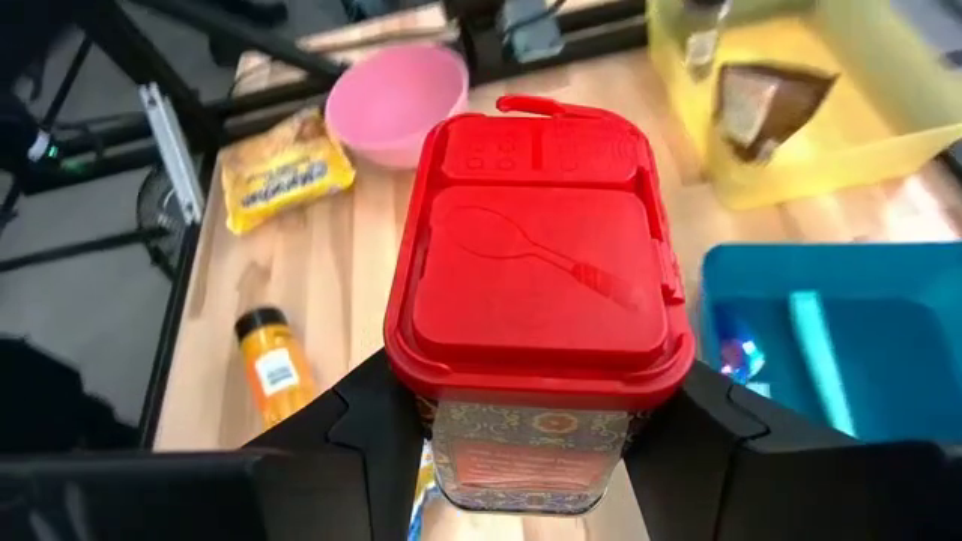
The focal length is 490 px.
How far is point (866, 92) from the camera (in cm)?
46.4
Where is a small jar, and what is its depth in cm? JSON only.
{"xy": [275, 361], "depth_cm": 40.2}
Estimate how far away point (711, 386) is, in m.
0.08
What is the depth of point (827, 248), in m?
0.34
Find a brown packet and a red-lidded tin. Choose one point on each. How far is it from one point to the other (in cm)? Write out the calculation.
Brown packet: at (770, 96), depth ≈ 37.5 cm
Red-lidded tin: at (538, 338), depth ≈ 7.1 cm
Difference in the image plane ≈ 25.8 cm
Depth difference = 37.5 - 7.1 = 30.4 cm
Distance = sqrt(difference in the image plane^2 + depth difference^2) = sqrt(25.8^2 + 30.4^2) = 39.9 cm
